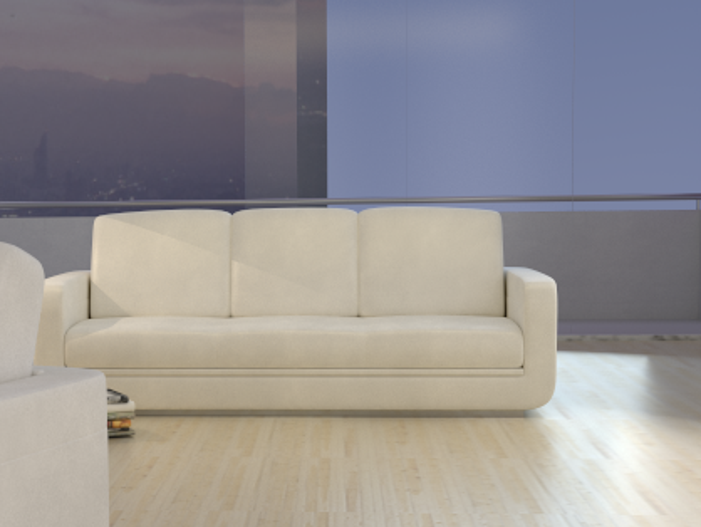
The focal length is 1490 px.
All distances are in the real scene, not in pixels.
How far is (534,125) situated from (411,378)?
349cm

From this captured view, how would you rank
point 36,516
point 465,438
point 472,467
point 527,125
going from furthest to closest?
point 527,125
point 465,438
point 472,467
point 36,516

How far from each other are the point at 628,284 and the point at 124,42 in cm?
720

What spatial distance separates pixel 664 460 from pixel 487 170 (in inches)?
168

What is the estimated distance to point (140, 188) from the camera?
15.0 m

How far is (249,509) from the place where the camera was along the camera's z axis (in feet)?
14.3

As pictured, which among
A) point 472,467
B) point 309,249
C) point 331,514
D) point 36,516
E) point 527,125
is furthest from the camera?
point 527,125

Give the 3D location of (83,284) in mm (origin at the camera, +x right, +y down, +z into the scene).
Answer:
(-1201, 93, 6614)

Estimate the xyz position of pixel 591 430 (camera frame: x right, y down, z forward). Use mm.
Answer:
(922, 647, 5866)

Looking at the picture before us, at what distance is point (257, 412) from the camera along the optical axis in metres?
6.19

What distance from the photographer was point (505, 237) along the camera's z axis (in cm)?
931

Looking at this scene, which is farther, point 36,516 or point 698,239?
point 698,239

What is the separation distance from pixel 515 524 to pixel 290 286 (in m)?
2.66

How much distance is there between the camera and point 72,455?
110 inches

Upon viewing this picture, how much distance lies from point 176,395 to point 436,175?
11.6 feet

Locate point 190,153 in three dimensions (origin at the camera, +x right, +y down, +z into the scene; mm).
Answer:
(-1664, -1141, 15431)

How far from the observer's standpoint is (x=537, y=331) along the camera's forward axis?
6155mm

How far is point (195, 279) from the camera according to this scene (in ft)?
22.0

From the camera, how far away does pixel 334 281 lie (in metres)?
6.71

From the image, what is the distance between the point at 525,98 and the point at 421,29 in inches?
29.8

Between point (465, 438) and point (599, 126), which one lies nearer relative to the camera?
point (465, 438)

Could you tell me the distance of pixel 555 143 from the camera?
30.5ft
